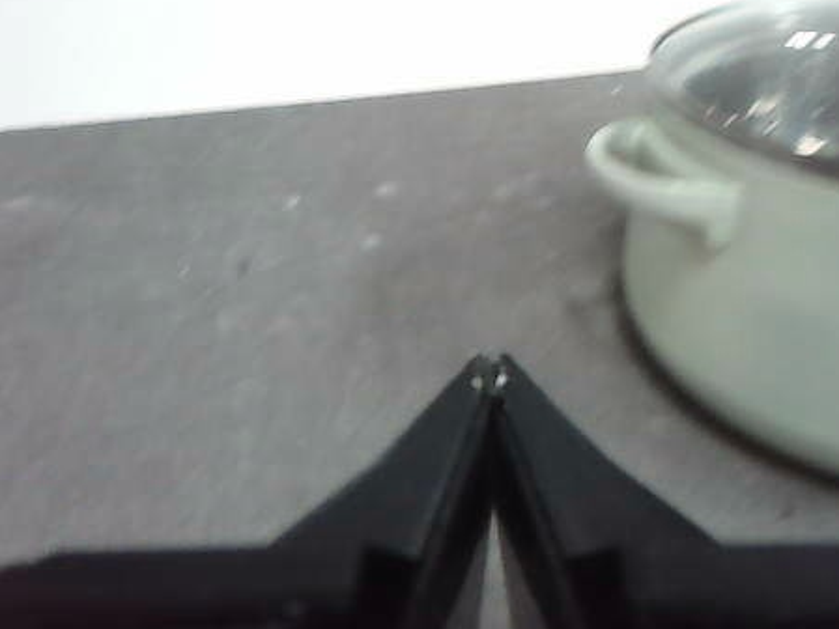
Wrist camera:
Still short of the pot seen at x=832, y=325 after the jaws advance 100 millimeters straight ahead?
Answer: Yes.
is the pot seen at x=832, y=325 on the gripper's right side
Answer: Yes.
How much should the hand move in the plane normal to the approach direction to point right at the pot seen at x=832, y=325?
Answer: 120 millimeters right / 71 millimeters down.
